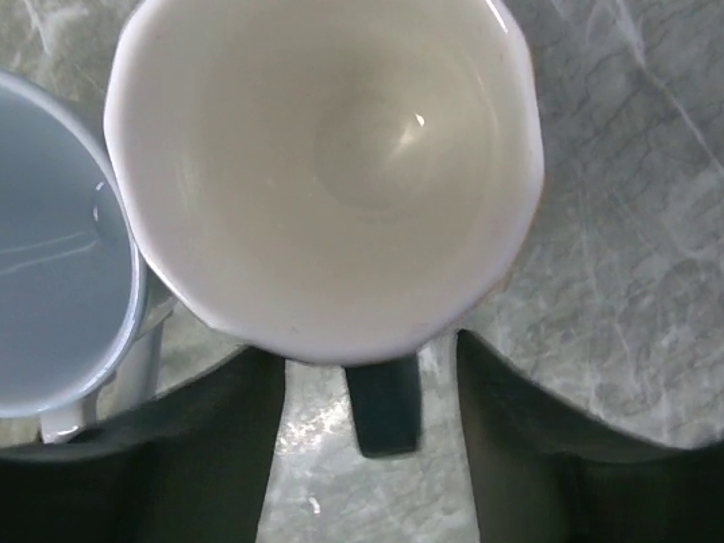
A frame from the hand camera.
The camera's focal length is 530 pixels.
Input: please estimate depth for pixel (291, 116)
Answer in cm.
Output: approx. 12.6 centimetres
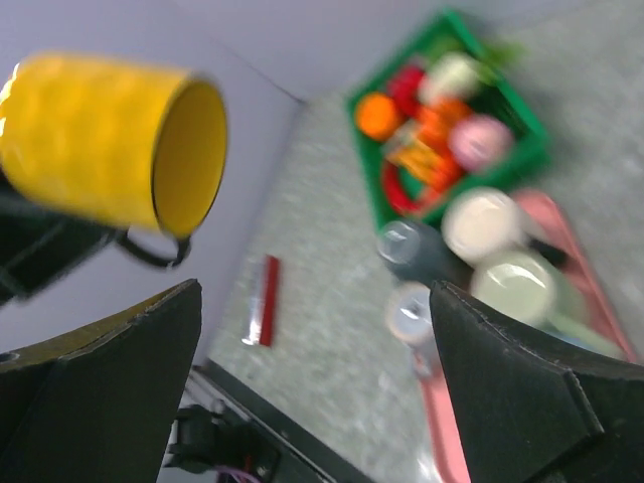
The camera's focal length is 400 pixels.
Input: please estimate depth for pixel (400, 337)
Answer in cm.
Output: approx. 43.2 centimetres
